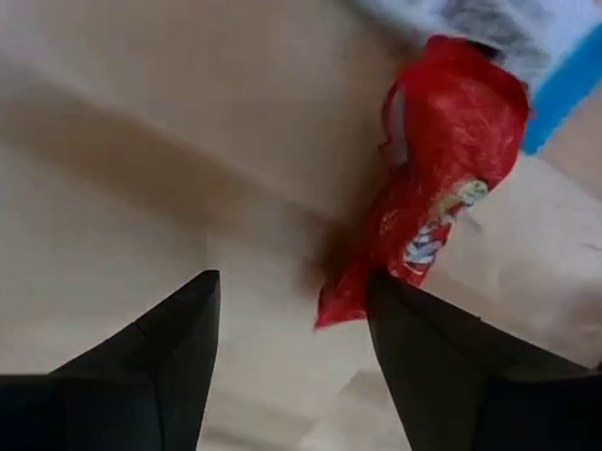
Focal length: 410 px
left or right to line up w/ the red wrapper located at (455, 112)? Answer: Right!
